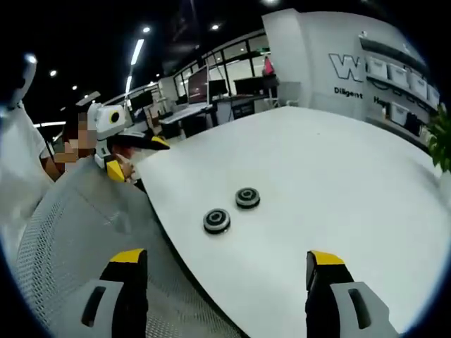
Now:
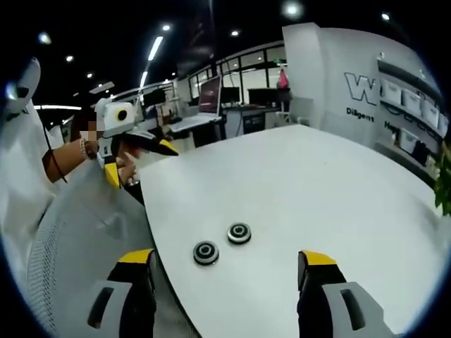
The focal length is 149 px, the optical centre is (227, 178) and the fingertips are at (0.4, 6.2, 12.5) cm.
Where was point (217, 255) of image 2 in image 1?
[229, 221]
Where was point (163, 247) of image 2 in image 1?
[170, 225]
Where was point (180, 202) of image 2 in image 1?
[182, 182]
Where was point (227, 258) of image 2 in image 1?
[238, 224]
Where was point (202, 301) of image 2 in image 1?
[219, 272]
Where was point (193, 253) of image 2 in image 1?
[203, 222]
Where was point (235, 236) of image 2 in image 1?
[244, 199]
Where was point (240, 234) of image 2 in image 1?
[249, 198]
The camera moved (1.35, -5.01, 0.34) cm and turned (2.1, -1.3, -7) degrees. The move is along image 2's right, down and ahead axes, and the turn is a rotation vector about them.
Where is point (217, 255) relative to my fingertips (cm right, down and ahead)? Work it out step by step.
Same point in image 1: (229, 221)
Lens distortion: too large to triangulate
Estimated depth ≈ 21.9 cm
Right of the camera ≈ -1.6 cm
Down from the camera ≈ 12.5 cm
From the fingertips = (right, down, depth) - fingertips = (-1.6, 12.5, 21.9) - (0.4, 6.2, 12.5) = (-2.0, 6.3, 9.4) cm
Would closing now pinch that exact spot? no
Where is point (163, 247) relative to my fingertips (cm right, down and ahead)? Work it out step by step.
Same point in image 1: (170, 225)
Lens distortion: too large to triangulate
Estimated depth ≈ 24.4 cm
Right of the camera ≈ -12.1 cm
Down from the camera ≈ 13.1 cm
From the fingertips = (right, down, depth) - fingertips = (-12.1, 13.1, 24.4) - (0.4, 6.2, 12.5) = (-12.5, 6.9, 11.9) cm
Would closing now pinch that exact spot? no
